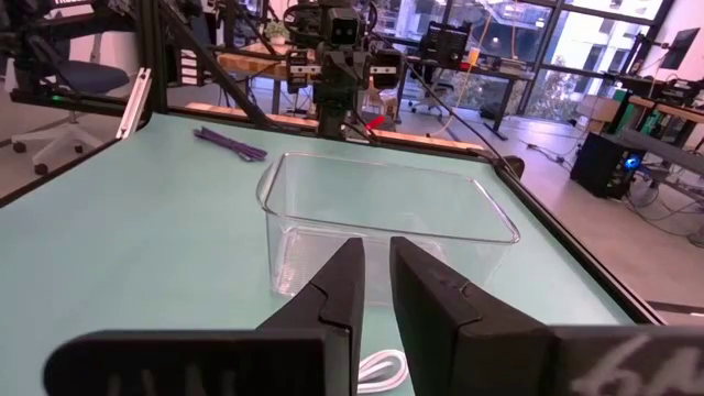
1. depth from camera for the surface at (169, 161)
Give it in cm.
54.8
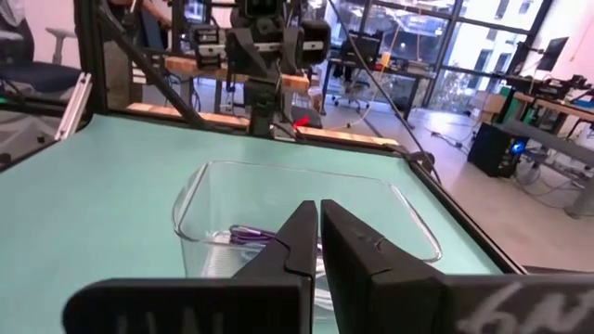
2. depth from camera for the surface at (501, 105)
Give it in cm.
370.7
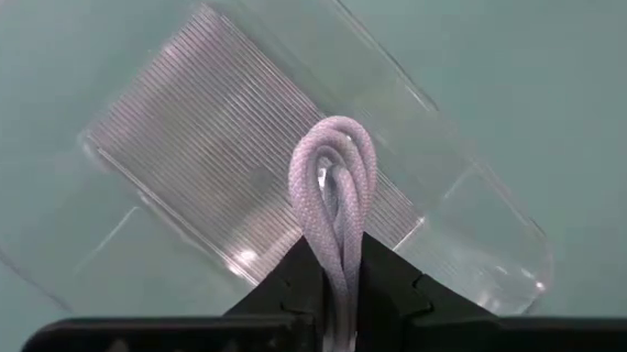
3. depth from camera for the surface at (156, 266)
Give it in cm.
23.1
